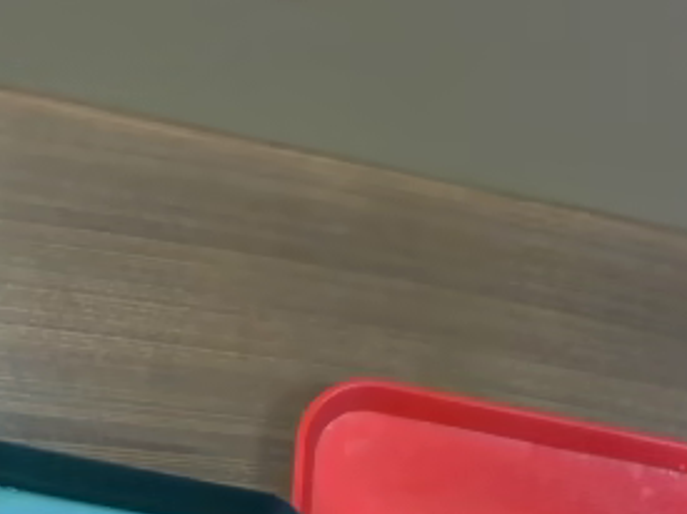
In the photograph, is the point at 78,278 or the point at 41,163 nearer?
the point at 78,278

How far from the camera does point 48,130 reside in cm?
51.7

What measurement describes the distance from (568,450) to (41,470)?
305mm

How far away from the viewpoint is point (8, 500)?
1.212 ft

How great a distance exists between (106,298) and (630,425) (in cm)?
33.0

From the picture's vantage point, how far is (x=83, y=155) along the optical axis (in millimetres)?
515

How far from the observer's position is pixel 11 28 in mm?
491

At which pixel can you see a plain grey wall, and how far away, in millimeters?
(518, 33), 511 millimeters

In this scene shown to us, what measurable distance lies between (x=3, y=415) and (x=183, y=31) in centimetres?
25.5

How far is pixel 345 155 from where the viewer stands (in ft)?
1.922

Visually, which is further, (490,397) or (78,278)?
(490,397)

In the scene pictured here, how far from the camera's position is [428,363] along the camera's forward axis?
50.7cm

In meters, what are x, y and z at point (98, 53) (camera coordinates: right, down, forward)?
(-0.155, -0.129, 0.507)

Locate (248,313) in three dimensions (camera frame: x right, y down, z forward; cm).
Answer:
(-5.8, 3.4, 48.6)

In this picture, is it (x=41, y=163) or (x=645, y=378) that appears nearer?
(x=41, y=163)

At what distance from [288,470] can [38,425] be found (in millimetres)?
136

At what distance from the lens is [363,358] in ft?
1.620

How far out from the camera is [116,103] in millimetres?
541
